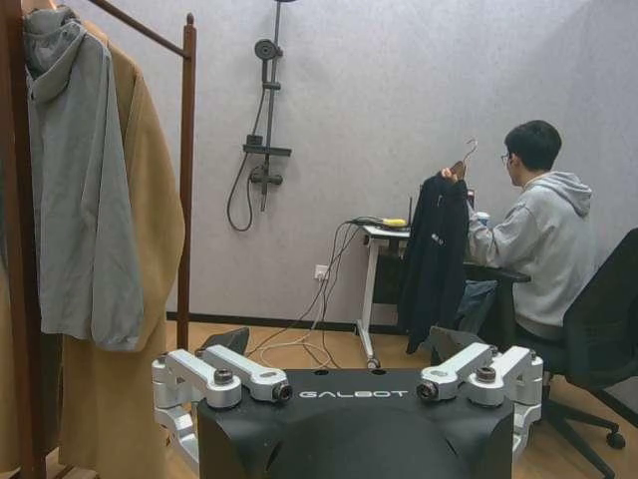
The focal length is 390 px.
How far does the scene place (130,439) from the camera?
921mm

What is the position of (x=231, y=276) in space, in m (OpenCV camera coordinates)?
(-0.552, 0.195, 2.468)

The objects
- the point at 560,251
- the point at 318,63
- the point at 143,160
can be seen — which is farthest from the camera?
the point at 318,63

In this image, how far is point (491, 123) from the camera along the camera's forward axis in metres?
2.385

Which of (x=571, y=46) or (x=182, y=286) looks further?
(x=571, y=46)

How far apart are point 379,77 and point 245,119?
2.686ft

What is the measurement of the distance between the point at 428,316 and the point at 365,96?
1.423m

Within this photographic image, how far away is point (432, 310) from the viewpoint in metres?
1.481

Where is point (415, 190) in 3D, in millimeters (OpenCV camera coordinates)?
(582, -341, 2418)

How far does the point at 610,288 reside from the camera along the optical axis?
1.264 meters

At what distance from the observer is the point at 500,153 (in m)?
2.397

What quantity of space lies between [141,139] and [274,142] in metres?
1.559

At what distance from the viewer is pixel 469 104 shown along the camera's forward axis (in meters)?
2.357

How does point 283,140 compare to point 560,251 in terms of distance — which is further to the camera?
point 283,140

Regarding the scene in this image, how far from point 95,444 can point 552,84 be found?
2.813 metres

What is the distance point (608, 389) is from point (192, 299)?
2.332 meters

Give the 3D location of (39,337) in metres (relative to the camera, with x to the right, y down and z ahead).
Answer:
(-0.648, 0.212, 0.903)

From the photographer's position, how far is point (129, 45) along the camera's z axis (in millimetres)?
2179

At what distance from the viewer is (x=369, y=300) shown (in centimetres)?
229.9

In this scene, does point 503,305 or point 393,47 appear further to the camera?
point 393,47

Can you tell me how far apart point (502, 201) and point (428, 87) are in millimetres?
847

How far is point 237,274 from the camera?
2470 millimetres

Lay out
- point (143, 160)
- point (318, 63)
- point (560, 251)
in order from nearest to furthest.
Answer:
point (143, 160) → point (560, 251) → point (318, 63)
